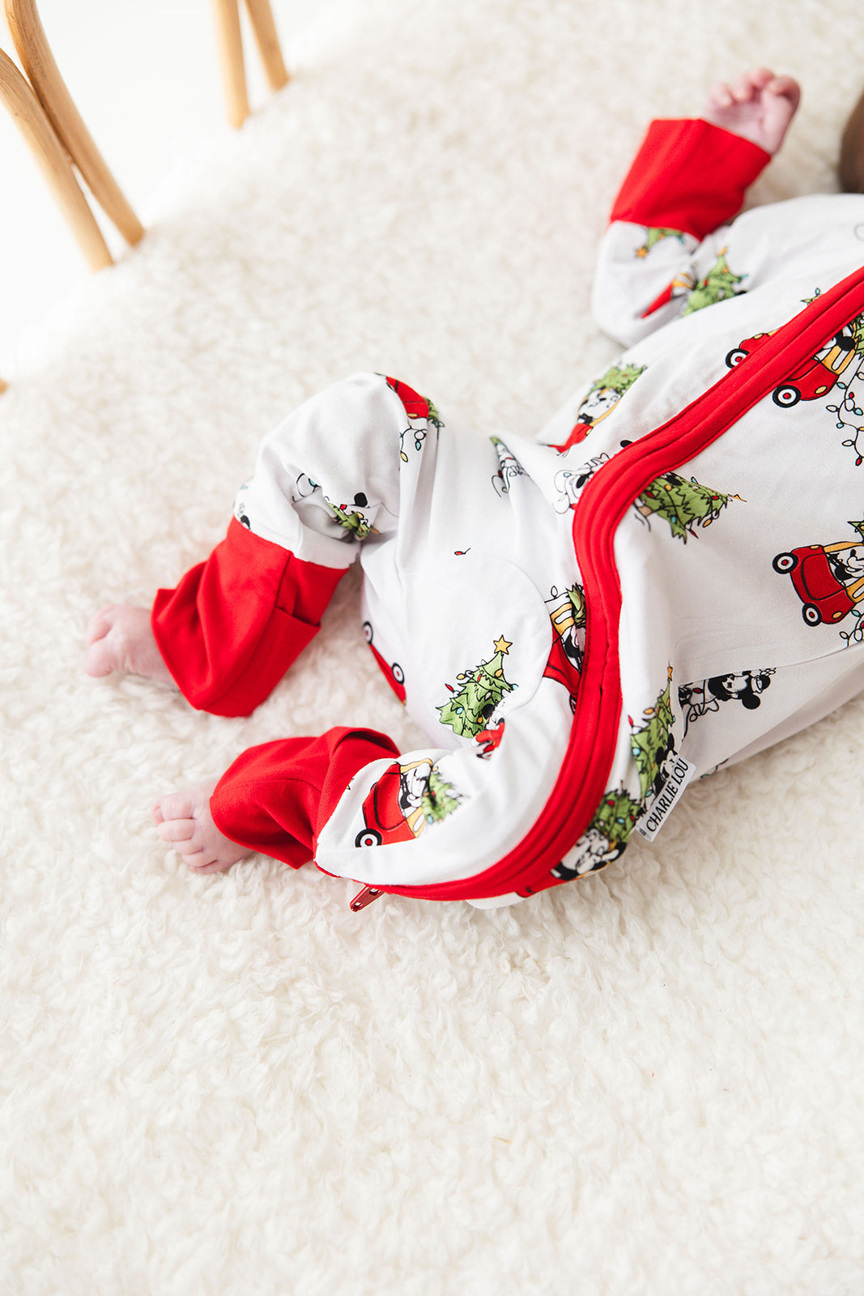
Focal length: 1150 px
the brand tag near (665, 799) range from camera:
382 mm.
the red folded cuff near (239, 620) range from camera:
418 mm.
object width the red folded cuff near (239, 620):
63 mm.
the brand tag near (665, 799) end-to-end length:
29 mm.
